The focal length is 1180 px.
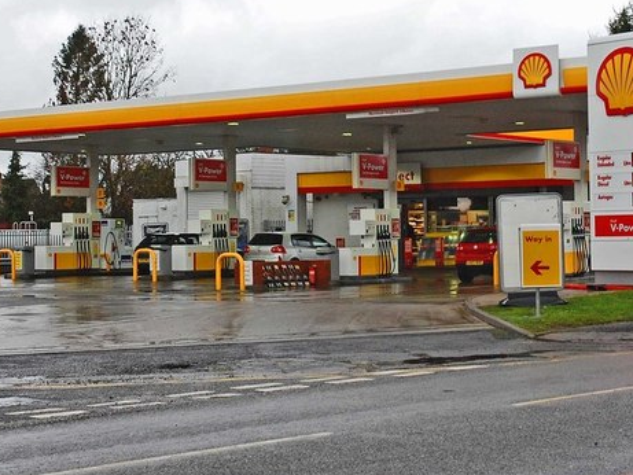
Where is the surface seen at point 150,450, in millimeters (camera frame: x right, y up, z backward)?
(-1286, -1655, -9305)

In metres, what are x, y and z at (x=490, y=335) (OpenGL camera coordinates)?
(2.77, -1.56, -18.73)

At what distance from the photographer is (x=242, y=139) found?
4567 cm

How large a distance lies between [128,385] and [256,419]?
12.2ft

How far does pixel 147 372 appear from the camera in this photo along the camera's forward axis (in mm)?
15297

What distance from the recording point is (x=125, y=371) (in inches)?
610

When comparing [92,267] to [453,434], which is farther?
[92,267]

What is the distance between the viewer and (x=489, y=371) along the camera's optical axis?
14123 mm

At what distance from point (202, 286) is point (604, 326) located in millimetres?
18276

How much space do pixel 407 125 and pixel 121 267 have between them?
14105 mm

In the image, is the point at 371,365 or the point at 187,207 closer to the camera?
the point at 371,365

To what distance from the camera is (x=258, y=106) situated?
36219 mm

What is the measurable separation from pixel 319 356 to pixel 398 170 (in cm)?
2886

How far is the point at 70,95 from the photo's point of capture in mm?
74752

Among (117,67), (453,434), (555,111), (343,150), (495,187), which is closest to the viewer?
(453,434)

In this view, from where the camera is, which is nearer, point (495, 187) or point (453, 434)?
point (453, 434)

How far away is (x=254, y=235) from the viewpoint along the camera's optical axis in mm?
47320

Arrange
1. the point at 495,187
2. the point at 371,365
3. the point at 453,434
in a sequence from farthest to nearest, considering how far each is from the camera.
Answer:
1. the point at 495,187
2. the point at 371,365
3. the point at 453,434

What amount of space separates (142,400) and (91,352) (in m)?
5.49

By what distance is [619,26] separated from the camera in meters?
68.2

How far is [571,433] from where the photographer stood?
933 centimetres

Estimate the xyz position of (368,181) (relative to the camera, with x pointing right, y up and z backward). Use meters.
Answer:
(1.59, 1.70, -36.09)

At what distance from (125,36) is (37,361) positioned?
1978 inches
